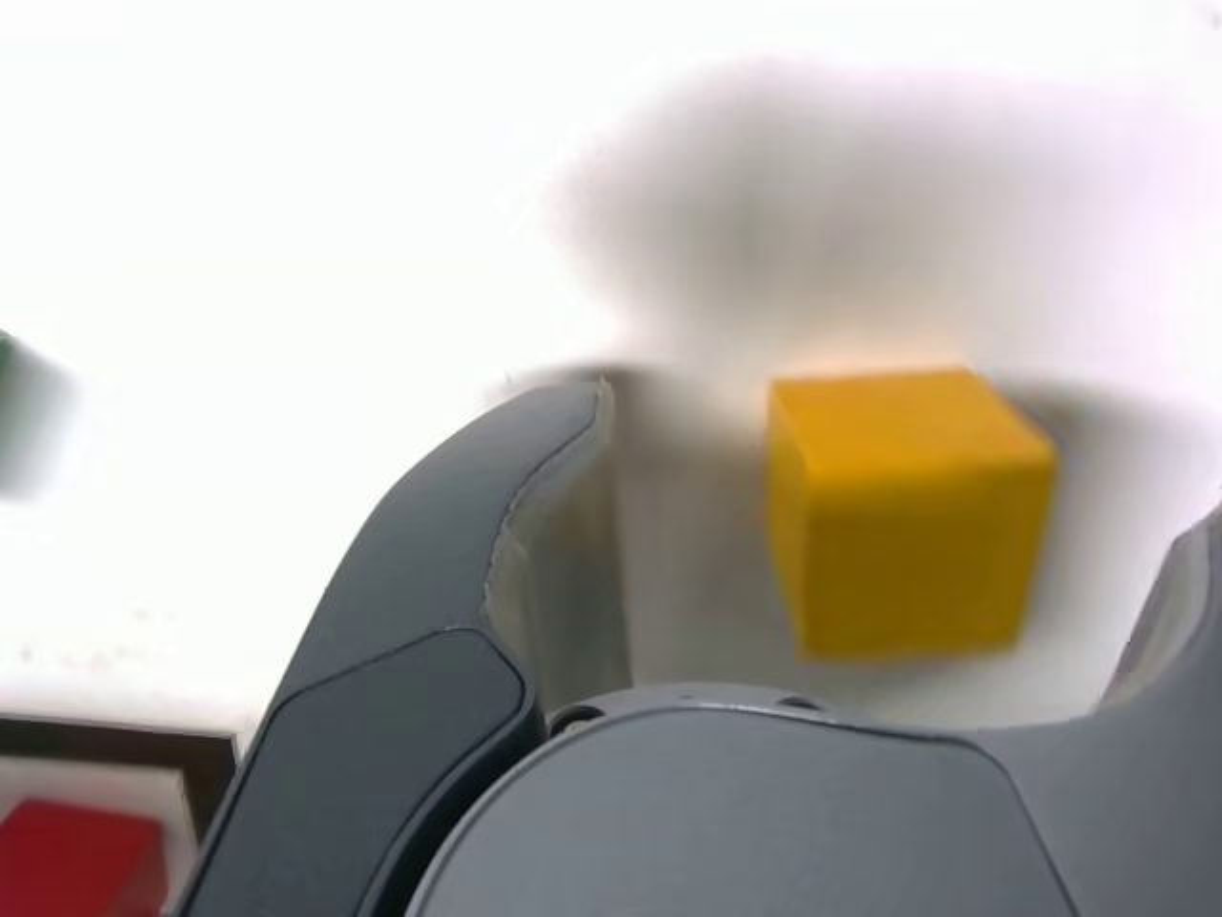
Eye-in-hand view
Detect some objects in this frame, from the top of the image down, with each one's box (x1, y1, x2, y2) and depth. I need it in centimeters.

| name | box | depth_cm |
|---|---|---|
| yellow cube | [768, 369, 1056, 657] | 12.1 |
| red cube | [0, 800, 168, 917] | 20.7 |

